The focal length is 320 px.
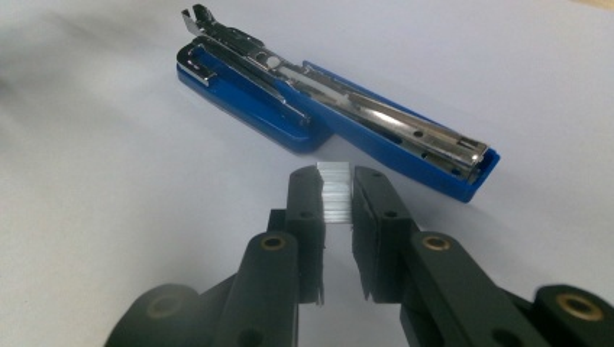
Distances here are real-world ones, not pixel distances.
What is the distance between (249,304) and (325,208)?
44 millimetres

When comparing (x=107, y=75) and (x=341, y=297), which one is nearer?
(x=341, y=297)

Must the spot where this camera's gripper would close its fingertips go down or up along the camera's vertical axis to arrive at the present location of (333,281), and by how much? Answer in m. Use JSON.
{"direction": "down", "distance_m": 0.041}

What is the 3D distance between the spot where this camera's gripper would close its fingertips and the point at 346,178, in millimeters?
16

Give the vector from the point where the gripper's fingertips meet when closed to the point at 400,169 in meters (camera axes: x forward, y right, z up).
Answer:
(0.031, 0.034, 0.008)

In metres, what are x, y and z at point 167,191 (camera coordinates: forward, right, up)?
(0.174, -0.077, -0.010)

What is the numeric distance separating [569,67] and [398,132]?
0.16m

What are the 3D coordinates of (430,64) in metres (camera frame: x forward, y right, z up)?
(0.220, 0.087, 0.076)

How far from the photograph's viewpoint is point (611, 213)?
0.15m

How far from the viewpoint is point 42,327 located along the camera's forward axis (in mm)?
137

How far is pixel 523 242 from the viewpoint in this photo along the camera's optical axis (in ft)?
0.47

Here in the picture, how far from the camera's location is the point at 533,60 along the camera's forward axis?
0.702 ft

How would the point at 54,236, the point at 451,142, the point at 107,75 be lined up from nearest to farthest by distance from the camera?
the point at 451,142, the point at 54,236, the point at 107,75

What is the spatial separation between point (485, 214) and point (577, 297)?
103 millimetres

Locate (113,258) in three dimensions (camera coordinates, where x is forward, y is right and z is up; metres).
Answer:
(0.153, -0.095, -0.042)

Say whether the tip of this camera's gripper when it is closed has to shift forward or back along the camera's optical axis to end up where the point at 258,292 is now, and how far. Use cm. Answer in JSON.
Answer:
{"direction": "back", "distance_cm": 5.8}

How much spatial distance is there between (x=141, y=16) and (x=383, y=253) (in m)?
0.33

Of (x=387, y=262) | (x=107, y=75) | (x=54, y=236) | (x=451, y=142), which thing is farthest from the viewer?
(x=107, y=75)

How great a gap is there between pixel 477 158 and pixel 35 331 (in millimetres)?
199

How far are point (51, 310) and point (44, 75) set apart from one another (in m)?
0.20

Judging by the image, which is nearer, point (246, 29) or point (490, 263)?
point (490, 263)

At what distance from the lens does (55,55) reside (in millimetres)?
266

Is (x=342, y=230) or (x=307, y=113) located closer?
(x=342, y=230)

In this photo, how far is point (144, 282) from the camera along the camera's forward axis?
145mm

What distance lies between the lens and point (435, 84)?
20.7 cm

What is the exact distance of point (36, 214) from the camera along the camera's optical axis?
0.563 feet

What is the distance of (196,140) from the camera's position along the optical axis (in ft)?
0.64
